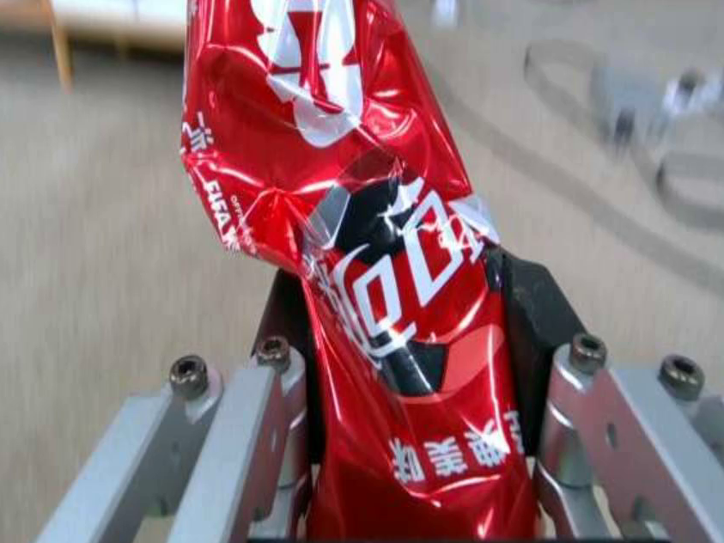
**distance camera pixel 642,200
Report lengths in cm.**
84

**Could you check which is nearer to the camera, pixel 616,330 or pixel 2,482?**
pixel 2,482

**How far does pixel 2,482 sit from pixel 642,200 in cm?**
107

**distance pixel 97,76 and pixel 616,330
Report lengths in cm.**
151

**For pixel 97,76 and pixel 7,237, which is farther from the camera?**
pixel 97,76

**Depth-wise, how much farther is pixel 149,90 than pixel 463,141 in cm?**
23

